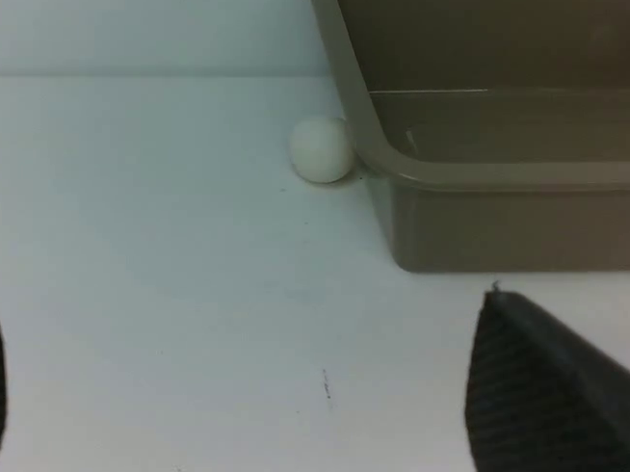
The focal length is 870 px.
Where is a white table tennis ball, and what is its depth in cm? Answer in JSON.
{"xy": [322, 155], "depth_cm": 50.3}
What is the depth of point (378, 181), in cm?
44.6
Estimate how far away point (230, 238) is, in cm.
47.4
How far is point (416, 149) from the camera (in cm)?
54.1
